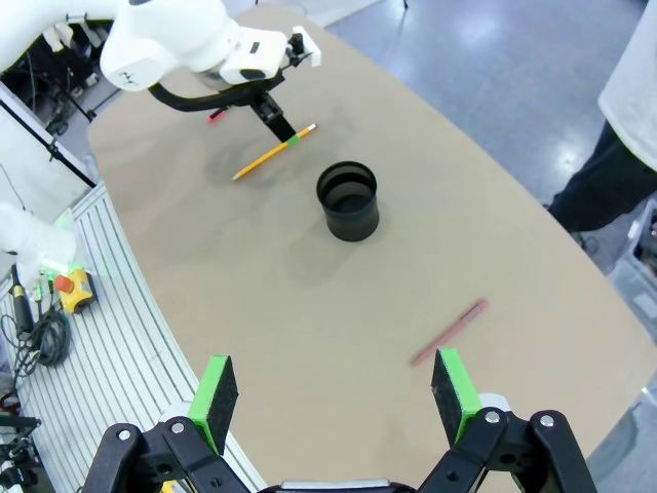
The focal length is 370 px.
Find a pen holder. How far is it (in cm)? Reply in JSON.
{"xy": [347, 184], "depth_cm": 54.6}
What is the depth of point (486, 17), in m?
1.982
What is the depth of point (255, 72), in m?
0.418
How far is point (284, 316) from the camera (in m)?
0.548
